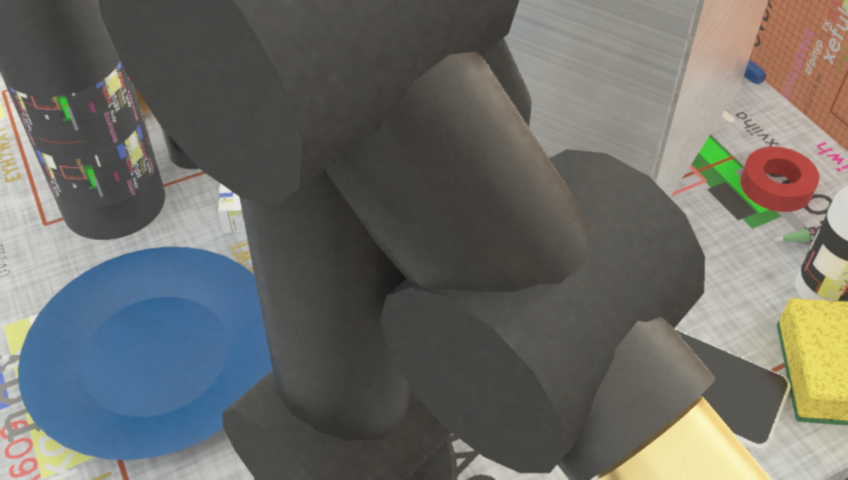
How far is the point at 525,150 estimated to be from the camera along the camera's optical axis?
0.35 meters

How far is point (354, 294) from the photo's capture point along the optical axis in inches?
15.71

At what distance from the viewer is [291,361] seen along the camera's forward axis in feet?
1.47

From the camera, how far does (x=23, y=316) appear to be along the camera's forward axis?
2.380 ft

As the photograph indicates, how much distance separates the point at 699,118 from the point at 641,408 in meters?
0.46

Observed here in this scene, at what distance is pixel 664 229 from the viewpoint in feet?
1.30

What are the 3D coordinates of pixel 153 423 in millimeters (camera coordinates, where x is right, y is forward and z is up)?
(-191, 654, -130)

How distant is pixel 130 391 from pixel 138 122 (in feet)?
0.69

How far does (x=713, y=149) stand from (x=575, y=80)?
228 millimetres

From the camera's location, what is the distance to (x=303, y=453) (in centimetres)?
48.4

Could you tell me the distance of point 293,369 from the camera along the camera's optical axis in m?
0.45

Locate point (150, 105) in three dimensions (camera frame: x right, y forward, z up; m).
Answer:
(-0.100, 0.340, 0.049)

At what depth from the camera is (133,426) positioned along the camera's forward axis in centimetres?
65.2

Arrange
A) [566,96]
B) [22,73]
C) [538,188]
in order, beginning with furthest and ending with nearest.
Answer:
[566,96]
[22,73]
[538,188]

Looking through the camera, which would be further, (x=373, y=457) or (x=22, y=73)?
(x=22, y=73)

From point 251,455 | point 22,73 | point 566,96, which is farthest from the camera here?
point 566,96

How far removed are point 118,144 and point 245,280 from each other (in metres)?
0.14

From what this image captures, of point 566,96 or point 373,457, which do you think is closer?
point 373,457

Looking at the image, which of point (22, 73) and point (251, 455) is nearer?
point (251, 455)

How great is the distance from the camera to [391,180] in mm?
330

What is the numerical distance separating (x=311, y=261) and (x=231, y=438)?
21.1 cm

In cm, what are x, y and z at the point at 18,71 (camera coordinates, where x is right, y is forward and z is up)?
(-28.3, 64.7, 11.8)

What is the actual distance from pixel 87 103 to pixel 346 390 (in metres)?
0.35
